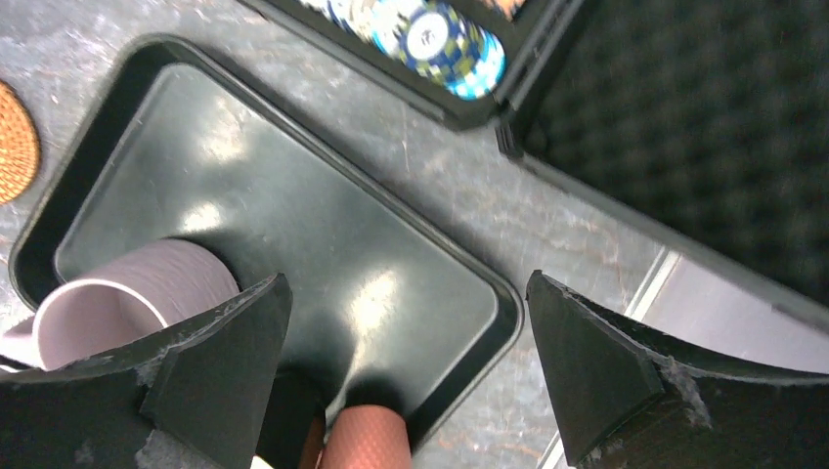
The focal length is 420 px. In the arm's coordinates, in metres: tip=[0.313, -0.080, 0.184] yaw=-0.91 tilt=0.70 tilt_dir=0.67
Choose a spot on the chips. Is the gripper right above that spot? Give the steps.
Chips: at (437, 37)
Going straight down, the gripper lands at: (411, 219)
Gap right in the image ≈ 0.015 m
Gap up in the image ≈ 0.110 m
Image right, in the arm's axes = (cos(yaw), sin(yaw)) = (cos(-0.91), sin(-0.91)) = (0.614, -0.790)
Image up, in the arm's axes = (-sin(yaw), cos(yaw)) = (0.790, 0.614)
Move = gap right · image right + gap up · image up = 0.015 · (0.614, -0.790) + 0.110 · (0.790, 0.614) = (0.096, 0.056) m
New position = tip + move = (0.313, -0.080) + (0.096, 0.056) = (0.409, -0.024) m
Distance to move = √(0.096² + 0.056²) = 0.111 m
Lined up (within 0.02 m)? 0.111 ≥ 0.02, so no
